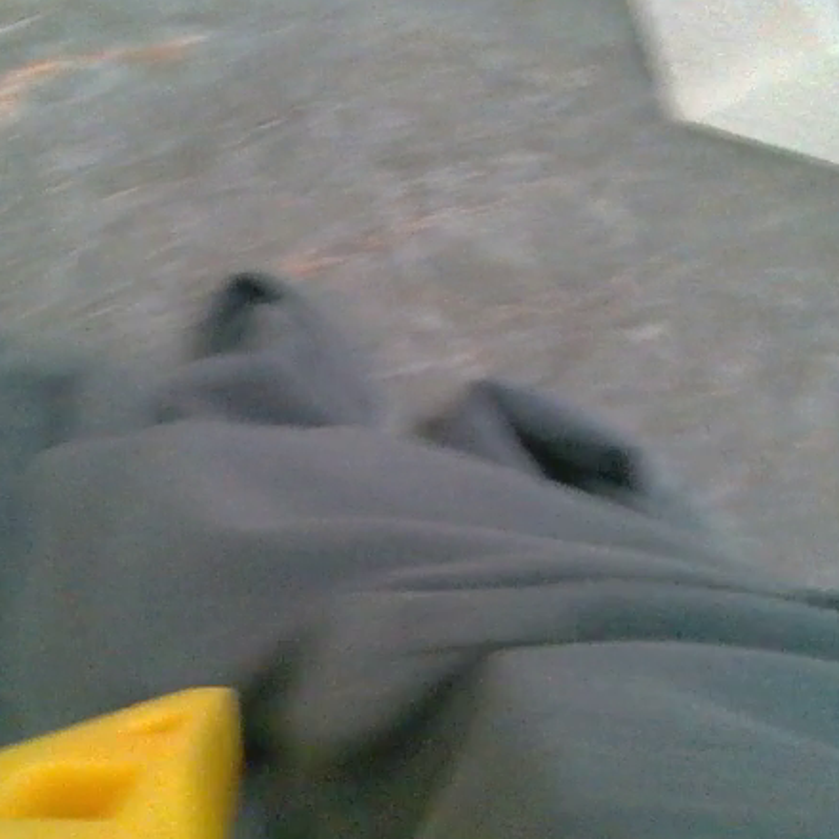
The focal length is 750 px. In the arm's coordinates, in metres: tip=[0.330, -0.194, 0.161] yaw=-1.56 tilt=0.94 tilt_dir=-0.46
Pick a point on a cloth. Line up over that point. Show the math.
Cloth: at (630, 702)
Going straight down, the gripper lands at: (296, 705)
Offset right in the image ≈ 0.016 m
Offset up in the image ≈ 0.000 m
Image right, in the arm's axes = (cos(yaw), sin(yaw)) = (cos(-1.56), sin(-1.56)) = (0.011, -1.000)
Image up, in the arm's axes = (-sin(yaw), cos(yaw)) = (1.000, 0.011)
Move = offset right × image right + offset up × image up = 0.016 × (0.011, -1.000) + 0.000 × (1.000, 0.011) = (0.000, -0.016) m
Target = tip + move = (0.330, -0.194) + (0.000, -0.016) = (0.330, -0.210) m
Distance to move = √(0.000² + (-0.016)²) = 0.016 m
Lined up already (within 0.02 m)? 0.016 < 0.02, so yes
